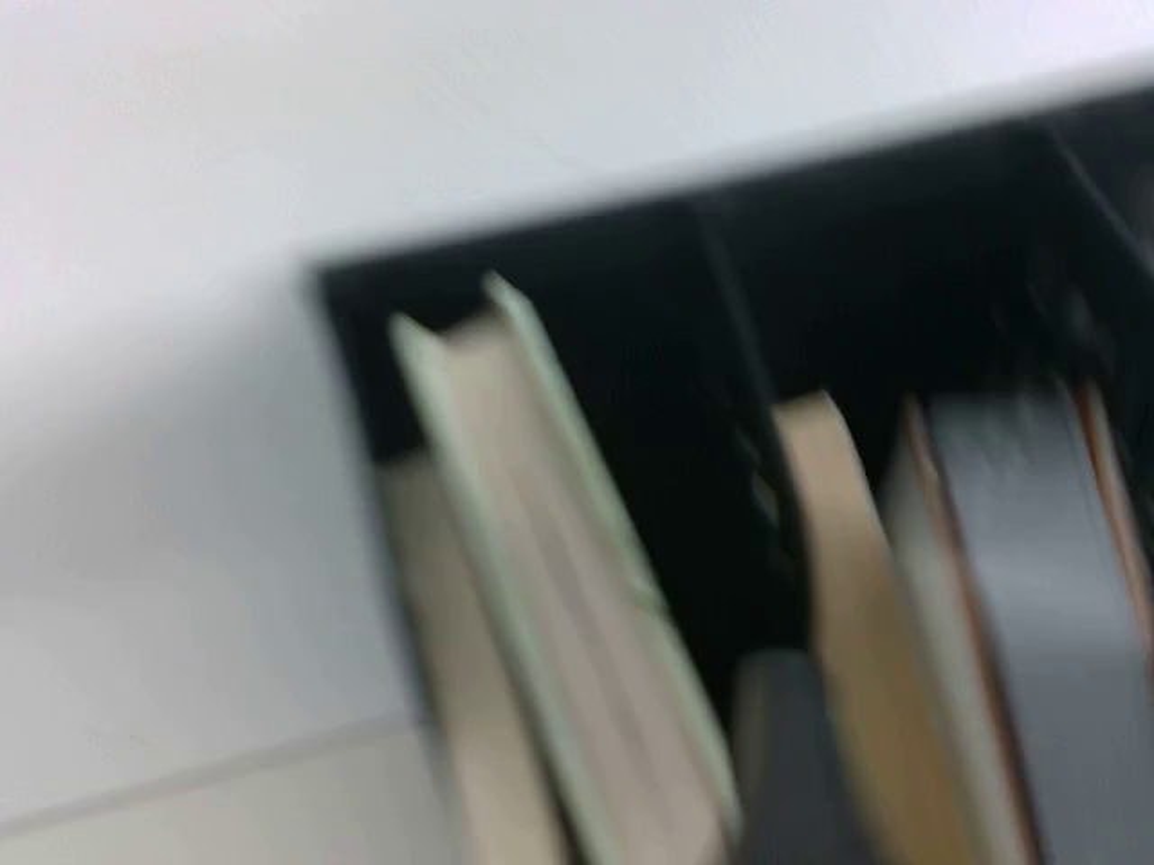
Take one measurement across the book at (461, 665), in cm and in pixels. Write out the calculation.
Real span ≈ 1.4 cm
Endpoints: (426, 676), (500, 655)
Span in pixels = √((500 − 426)² + (676 − 655)²) = 77 px
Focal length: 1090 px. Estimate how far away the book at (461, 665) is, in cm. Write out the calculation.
Distance = focal length × real span / span in pixels = 1090 × 1.4 / 77 = 19.8 cm
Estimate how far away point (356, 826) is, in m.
0.450
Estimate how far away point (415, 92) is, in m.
0.483
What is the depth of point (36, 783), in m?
0.420
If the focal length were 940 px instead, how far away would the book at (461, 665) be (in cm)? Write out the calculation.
Distance = focal length × real span / span in pixels = 940 × 1.4 / 77 = 17.1 cm
